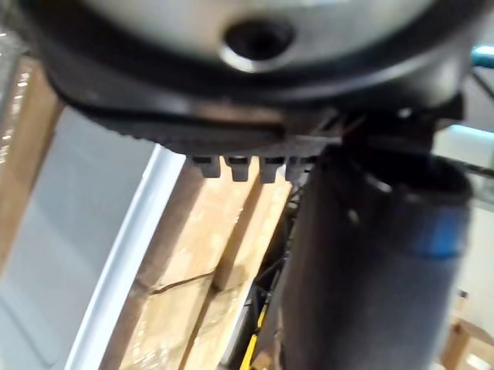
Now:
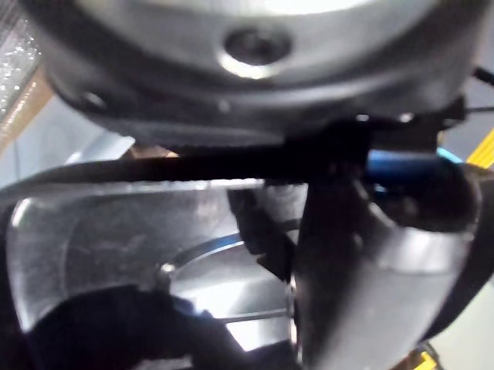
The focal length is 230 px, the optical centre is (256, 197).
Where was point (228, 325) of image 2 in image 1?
out of view
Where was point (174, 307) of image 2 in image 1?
out of view
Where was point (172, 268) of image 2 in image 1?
out of view
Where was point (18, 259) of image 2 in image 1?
out of view
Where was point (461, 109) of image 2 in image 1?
on the gripper
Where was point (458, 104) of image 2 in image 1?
on the gripper
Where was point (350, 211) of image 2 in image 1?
on the gripper
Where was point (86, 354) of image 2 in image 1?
out of view
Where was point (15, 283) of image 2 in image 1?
out of view
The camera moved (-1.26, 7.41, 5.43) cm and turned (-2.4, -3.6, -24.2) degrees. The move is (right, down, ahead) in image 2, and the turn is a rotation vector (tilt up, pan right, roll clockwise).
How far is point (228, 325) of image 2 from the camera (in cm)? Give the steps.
Match in image 1: out of view, so can't triangulate
Estimated depth ≈ 15.7 cm
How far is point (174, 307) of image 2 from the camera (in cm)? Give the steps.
Match in image 1: out of view, so can't triangulate
Estimated depth ≈ 14.9 cm
